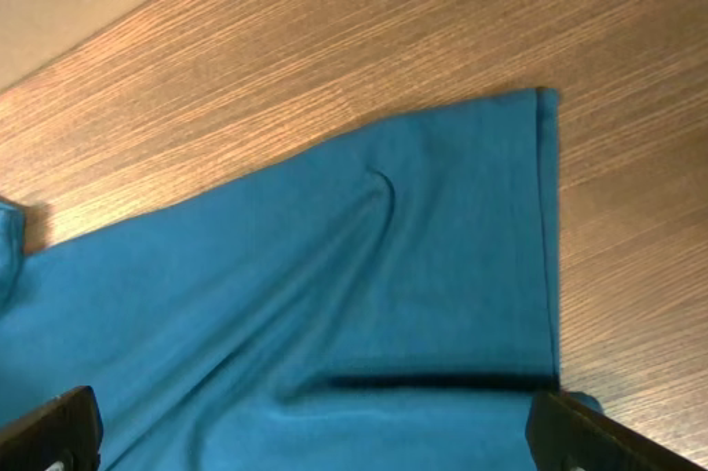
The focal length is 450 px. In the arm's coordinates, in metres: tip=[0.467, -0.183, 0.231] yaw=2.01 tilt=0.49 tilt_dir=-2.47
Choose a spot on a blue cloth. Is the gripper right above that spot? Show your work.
Blue cloth: pixel (302, 322)
Where the gripper would land: (363, 309)
Gap right in the picture ≈ -0.046 m
Gap up in the picture ≈ -0.011 m
Picture right, in the arm's axes = (cos(yaw), sin(yaw)) = (cos(2.01), sin(2.01)) = (-0.425, 0.905)
Picture up, in the arm's axes = (-sin(yaw), cos(yaw)) = (-0.905, -0.425)
Move = gap right × picture right + gap up × picture up = -0.046 × (-0.425, 0.905) + (-0.011) × (-0.905, -0.425) = (0.030, -0.037) m
Goal = tip + move = (0.467, -0.183) + (0.030, -0.037) = (0.497, -0.220) m
Distance to move = √(0.030² + (-0.037)²) = 0.048 m
Lined up (within 0.02 m)? 0.048 ≥ 0.02, so no
